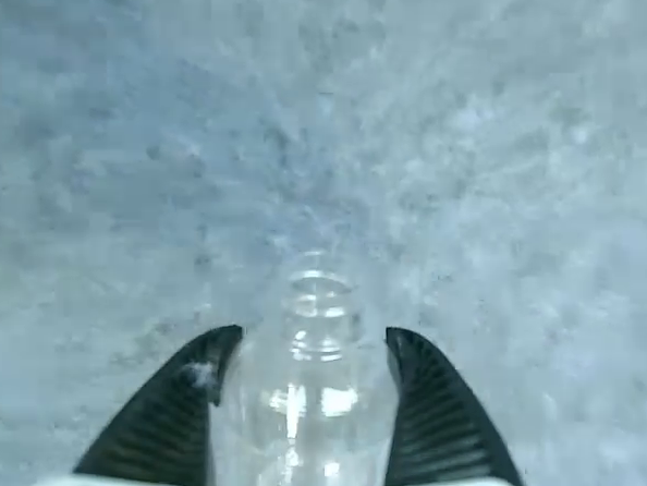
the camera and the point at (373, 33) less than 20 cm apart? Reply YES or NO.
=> YES.
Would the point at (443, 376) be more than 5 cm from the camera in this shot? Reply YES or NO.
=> YES.
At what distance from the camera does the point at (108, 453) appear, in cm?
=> 7.8 cm.
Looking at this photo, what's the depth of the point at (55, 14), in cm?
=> 11.2 cm.
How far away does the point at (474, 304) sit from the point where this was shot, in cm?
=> 13.9 cm.
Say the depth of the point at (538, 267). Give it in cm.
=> 13.3 cm.
